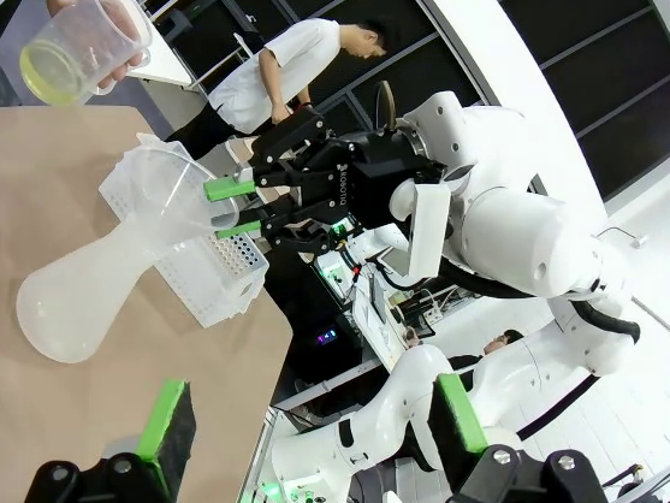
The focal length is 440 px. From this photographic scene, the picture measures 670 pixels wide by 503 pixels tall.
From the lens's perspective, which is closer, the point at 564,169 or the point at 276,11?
the point at 564,169

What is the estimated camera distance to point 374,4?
409.1 centimetres

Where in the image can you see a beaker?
(82, 45)

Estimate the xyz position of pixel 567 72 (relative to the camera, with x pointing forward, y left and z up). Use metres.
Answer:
(3.754, -2.377, 1.827)

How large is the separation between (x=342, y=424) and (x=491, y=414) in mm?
282

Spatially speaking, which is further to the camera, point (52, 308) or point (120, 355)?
point (120, 355)

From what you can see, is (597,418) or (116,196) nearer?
(116,196)

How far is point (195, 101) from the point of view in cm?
422.2

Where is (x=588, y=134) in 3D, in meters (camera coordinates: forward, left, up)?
(3.916, -2.660, 1.237)

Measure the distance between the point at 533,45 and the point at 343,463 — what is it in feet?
14.20

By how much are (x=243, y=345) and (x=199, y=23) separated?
16.078 ft

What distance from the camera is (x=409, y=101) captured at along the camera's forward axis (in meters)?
4.28

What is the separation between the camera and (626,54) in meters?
3.60

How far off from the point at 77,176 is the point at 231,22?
4.70 meters

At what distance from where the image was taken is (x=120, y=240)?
32.6 centimetres

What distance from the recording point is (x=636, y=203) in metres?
3.87

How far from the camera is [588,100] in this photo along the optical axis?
3.81m

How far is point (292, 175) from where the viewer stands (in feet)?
1.12
